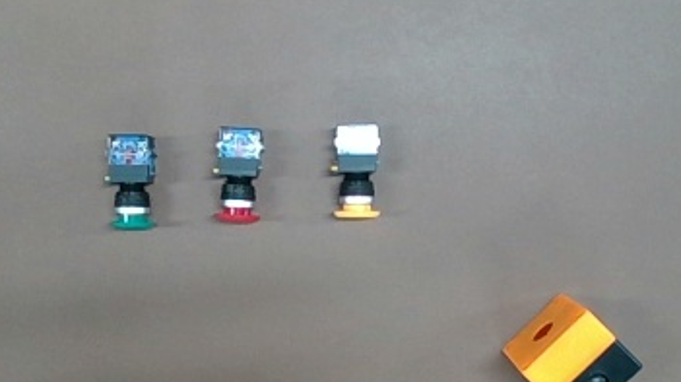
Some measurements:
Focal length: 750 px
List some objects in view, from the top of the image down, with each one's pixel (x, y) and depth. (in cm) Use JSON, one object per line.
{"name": "small toy robot figure", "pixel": [356, 146], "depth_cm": 61.8}
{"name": "small toy robot figure", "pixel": [239, 150], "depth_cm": 61.9}
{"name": "small toy robot figure", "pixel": [130, 158], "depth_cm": 62.0}

